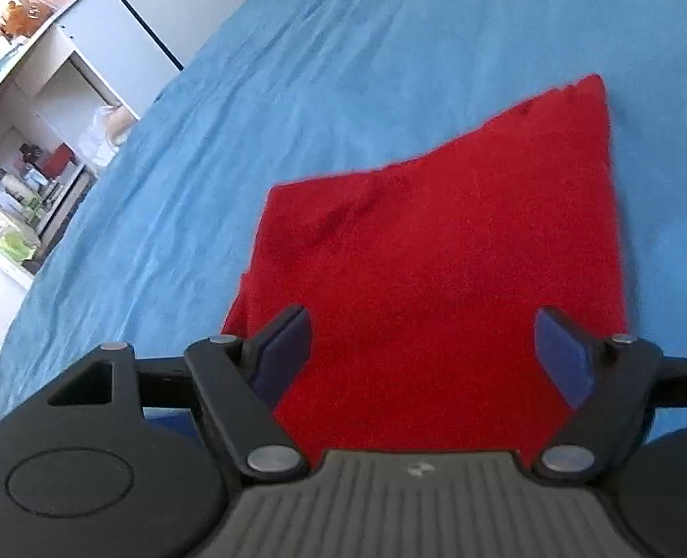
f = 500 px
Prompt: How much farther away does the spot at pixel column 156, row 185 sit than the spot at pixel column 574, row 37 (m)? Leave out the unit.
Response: 0.365

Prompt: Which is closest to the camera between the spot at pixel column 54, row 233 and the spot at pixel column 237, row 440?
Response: spot at pixel column 237, row 440

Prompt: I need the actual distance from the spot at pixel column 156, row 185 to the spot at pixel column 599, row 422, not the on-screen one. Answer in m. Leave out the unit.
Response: 0.719

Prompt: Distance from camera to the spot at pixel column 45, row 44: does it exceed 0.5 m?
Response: yes

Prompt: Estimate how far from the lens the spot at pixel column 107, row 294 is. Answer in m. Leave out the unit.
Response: 0.578

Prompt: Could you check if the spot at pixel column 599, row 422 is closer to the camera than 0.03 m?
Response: no

